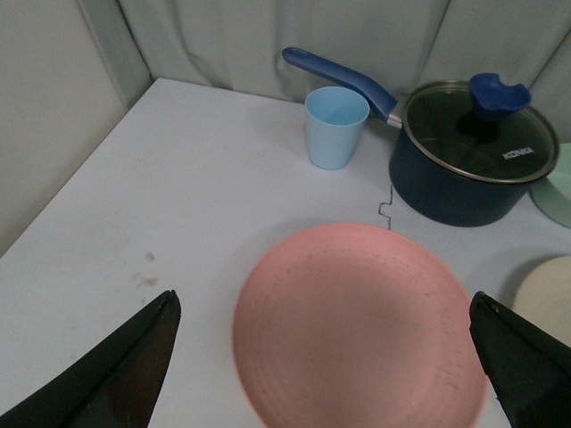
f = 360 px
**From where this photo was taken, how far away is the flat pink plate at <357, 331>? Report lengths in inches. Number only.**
13.5

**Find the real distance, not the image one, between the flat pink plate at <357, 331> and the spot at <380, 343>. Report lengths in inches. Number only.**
0.9

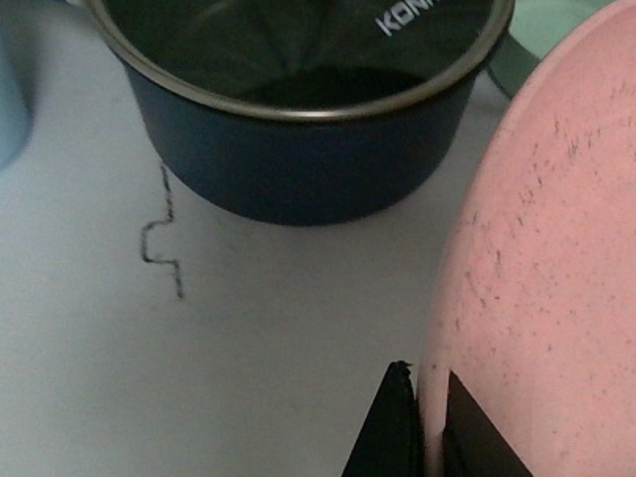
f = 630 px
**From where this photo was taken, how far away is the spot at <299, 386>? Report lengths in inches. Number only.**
10.0

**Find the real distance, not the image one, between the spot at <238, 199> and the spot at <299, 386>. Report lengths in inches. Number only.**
3.3

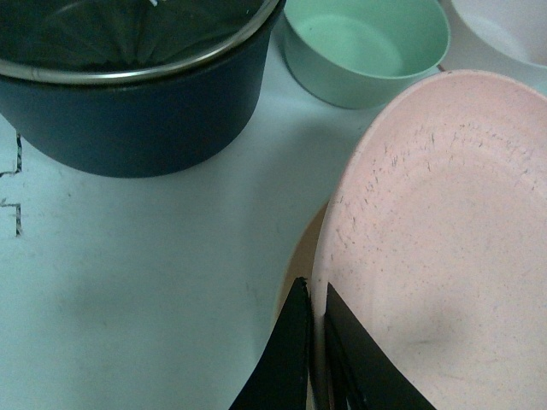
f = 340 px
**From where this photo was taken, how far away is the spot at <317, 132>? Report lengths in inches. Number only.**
9.4

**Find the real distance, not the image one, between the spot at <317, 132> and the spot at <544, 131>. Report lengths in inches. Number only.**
5.0

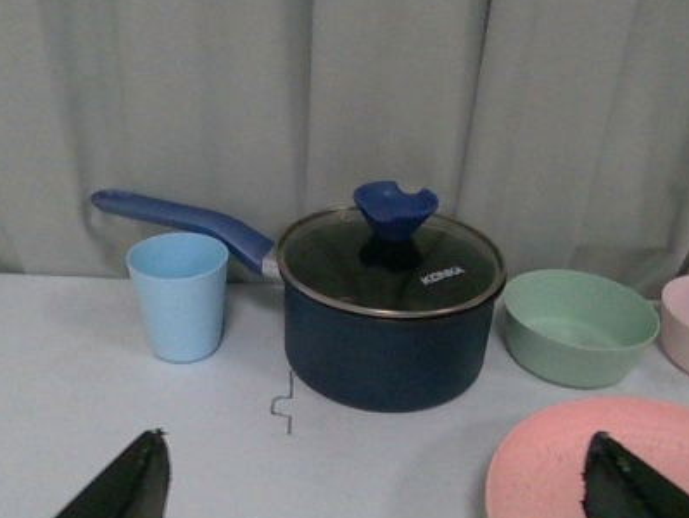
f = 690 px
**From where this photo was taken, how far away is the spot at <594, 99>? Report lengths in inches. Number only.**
21.3

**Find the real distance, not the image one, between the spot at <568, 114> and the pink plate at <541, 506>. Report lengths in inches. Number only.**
11.7

